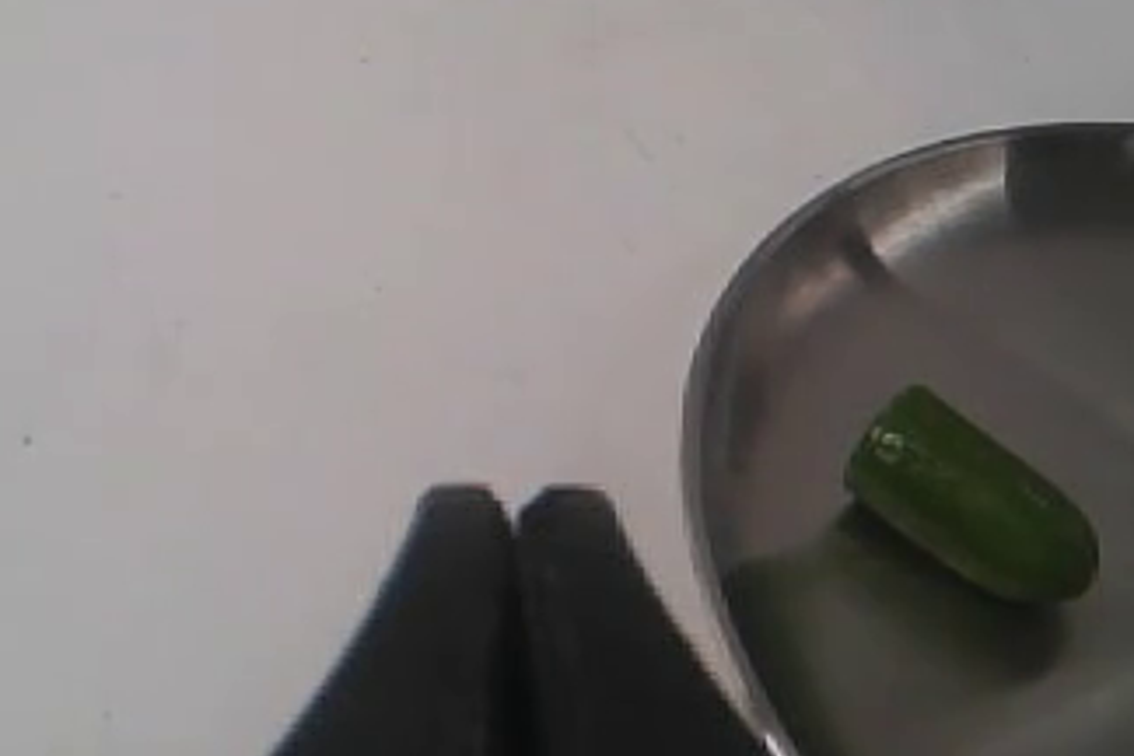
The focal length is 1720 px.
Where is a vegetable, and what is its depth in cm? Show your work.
Location: (971, 495)
Opposite edges: (939, 560), (1015, 455)
Apparent size = √((1015 − 939)² + (560 − 455)²) = 130 px
Physical size ≈ 2.4 cm
Depth = focal length × physical size / apparent size = 1720 × 2.4 / 130 = 31.8 cm
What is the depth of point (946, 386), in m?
0.364
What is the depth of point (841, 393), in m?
0.358
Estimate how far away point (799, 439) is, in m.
0.345
